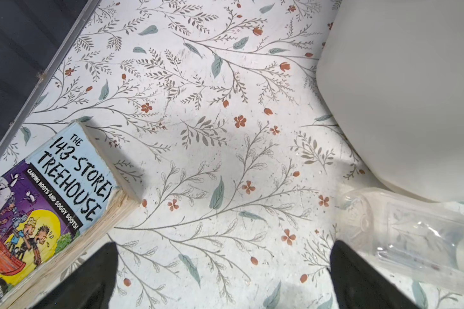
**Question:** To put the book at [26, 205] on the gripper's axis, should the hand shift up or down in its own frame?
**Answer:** down

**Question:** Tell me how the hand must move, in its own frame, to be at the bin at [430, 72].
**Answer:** right by 134 millimetres, then up by 58 millimetres, then forward by 75 millimetres

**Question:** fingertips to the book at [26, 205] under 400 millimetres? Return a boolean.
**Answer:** true

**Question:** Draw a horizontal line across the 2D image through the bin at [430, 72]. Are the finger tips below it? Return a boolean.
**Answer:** true

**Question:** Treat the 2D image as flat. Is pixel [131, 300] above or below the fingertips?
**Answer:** below

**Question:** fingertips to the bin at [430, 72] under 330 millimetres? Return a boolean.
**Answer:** true

